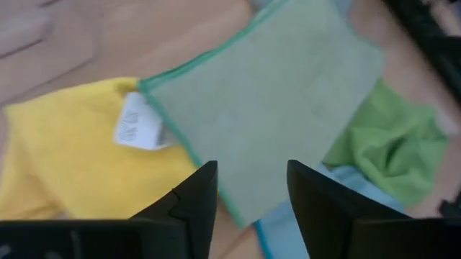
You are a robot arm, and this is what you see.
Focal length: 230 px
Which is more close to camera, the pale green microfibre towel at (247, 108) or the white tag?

white tag

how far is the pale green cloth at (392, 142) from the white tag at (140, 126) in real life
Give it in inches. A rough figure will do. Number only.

14

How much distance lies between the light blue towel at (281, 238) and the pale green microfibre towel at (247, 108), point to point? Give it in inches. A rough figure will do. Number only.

6

